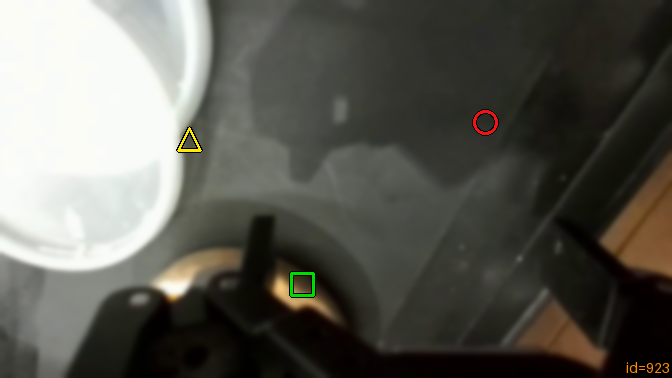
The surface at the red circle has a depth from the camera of 18 cm.
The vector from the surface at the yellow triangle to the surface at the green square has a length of 8 cm.
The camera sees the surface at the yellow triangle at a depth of 19 cm.
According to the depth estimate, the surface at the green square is 21 cm from the camera.
